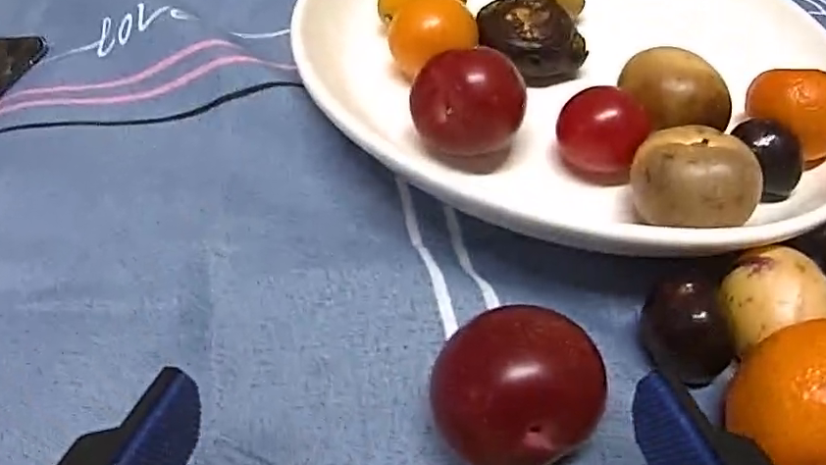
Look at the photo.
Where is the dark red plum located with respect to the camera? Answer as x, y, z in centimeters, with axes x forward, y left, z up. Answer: (12.1, -2.2, -3.9)
